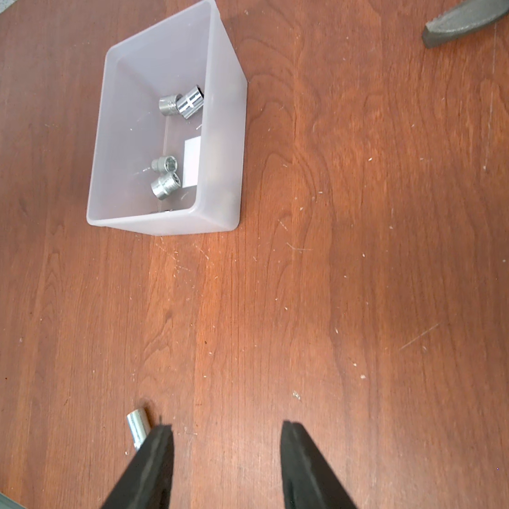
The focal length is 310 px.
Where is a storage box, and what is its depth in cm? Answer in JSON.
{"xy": [178, 55], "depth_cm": 26.1}
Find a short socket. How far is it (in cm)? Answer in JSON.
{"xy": [166, 185], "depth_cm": 28.8}
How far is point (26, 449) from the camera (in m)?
0.361
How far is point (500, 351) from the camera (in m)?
0.169
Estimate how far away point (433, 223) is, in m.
0.192
